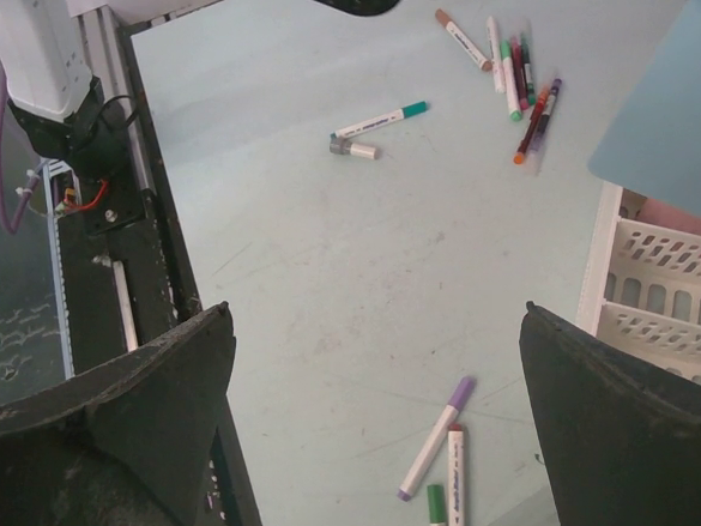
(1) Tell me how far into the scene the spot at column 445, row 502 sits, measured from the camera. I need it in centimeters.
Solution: 45.0 cm
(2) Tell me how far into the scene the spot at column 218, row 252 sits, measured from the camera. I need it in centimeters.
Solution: 59.7 cm
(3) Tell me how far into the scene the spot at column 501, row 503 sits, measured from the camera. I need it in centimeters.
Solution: 44.3 cm
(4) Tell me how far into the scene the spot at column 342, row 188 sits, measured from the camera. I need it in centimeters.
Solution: 60.4 cm
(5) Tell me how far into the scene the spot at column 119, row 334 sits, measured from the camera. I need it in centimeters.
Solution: 56.9 cm
